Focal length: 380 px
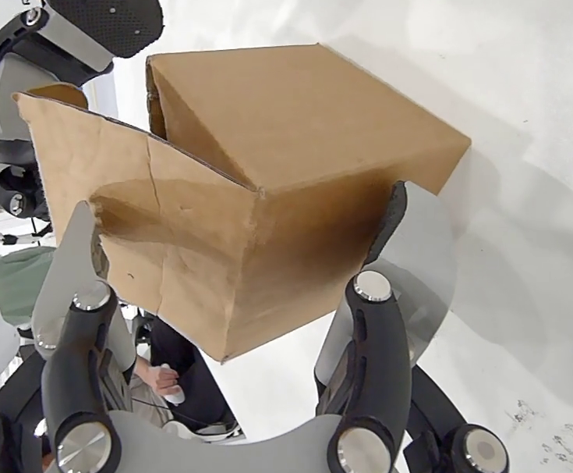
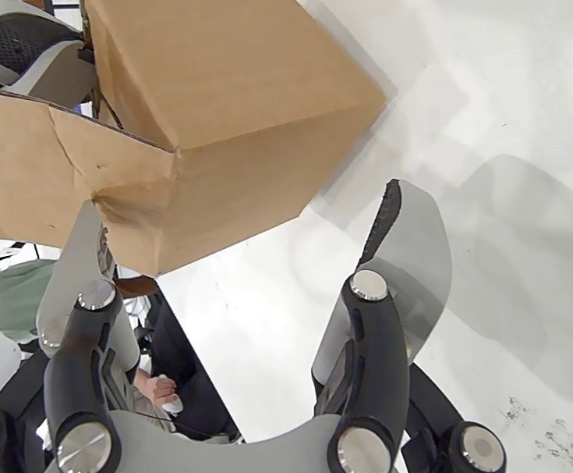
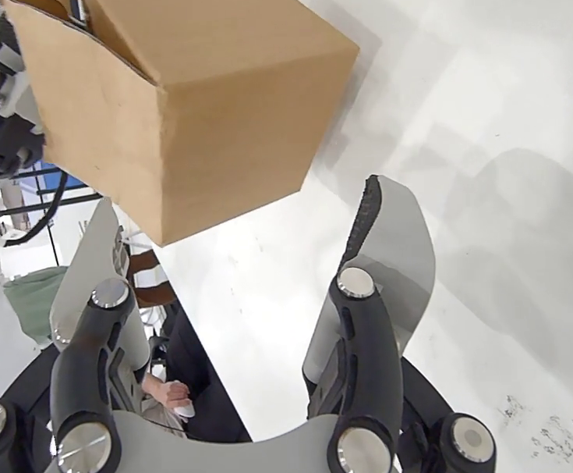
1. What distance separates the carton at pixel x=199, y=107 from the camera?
4.4 inches
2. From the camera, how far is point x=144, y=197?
5.4 inches
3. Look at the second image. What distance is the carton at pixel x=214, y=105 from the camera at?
4.1 inches
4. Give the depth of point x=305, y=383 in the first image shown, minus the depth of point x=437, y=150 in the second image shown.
5.3 inches
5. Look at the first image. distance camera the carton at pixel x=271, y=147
3.6 inches
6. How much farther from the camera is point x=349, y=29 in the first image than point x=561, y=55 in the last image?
1.8 inches
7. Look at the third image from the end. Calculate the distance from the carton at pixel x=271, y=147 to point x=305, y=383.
8.3 inches
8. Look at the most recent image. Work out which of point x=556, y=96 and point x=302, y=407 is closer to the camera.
point x=556, y=96
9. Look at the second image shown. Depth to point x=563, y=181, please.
4.0 inches
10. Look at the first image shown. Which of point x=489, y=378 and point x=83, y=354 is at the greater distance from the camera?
point x=489, y=378
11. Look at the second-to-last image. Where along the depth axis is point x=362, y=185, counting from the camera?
6.5 inches
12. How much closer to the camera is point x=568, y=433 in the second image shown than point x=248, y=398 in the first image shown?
9.8 inches
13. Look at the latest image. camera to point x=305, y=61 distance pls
5.0 inches
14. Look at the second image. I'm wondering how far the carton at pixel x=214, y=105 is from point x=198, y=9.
1.9 inches
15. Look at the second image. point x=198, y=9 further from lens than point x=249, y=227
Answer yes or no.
no
